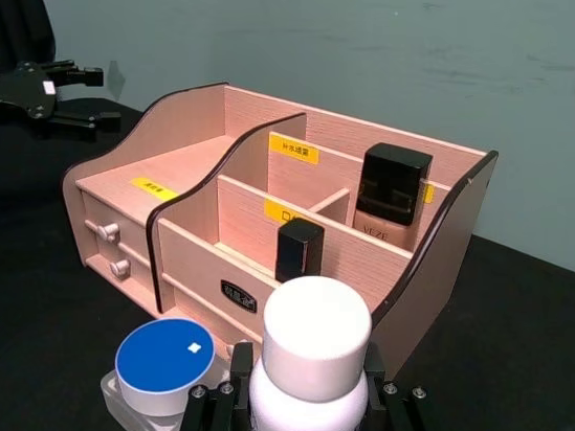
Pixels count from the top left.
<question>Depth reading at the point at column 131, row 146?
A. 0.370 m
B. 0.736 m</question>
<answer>A</answer>
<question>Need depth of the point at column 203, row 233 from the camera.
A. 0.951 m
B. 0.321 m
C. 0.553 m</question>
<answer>B</answer>
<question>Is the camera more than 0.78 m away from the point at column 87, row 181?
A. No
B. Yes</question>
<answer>A</answer>
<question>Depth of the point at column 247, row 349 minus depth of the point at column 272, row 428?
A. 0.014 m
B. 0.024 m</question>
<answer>B</answer>
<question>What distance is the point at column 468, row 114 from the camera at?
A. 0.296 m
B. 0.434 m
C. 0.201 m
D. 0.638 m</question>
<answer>B</answer>
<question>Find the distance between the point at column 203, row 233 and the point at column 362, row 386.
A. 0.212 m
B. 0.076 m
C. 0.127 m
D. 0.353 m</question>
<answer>A</answer>
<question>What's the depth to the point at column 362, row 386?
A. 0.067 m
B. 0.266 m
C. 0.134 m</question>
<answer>C</answer>
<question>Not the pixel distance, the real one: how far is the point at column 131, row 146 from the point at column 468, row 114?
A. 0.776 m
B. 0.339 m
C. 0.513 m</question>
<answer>B</answer>
